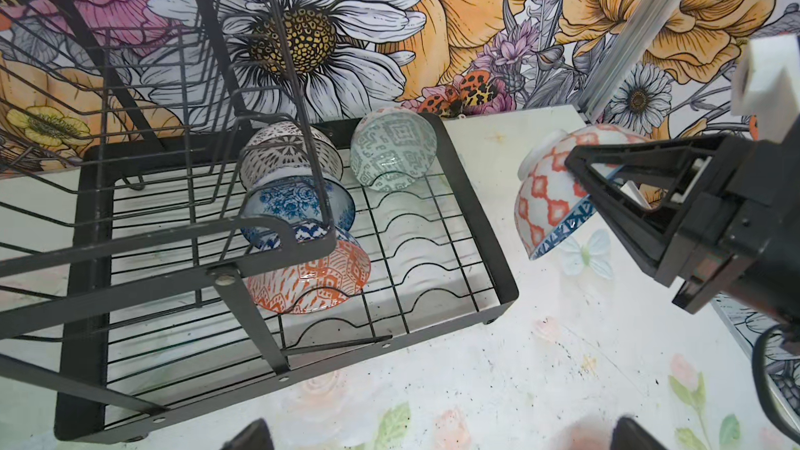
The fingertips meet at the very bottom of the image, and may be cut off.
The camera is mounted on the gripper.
Side of the orange-white bowl at (310, 278) with respect to the end effector: left or right?

left

Lateral offset, tool tip to the blue-speckled bowl at (296, 206) (centimeters)? No need to be exact.

left 15

Which is closer to the gripper's fingertips, the grey-green bowl at (392, 151) or the dish rack at (498, 257)?

dish rack

I need to line up with the blue-rimmed bowl at (545, 198). How far sideways (centimeters)? No need to be exact.

right 7

Please estimate how far the orange-white bowl at (310, 278) lies ahead of the gripper tips along its pointing axis. Use centimeters. No need to be exact. Just the number.

28

lateral offset of the dark-and-white bowl at (288, 154) from the gripper fingers (centimeters)? No need to be exact.

left 16

How much more must the gripper move forward for its fingers to be level with the blue-speckled bowl at (296, 206) (centimeters)? No need to be exact. Just the number.

27

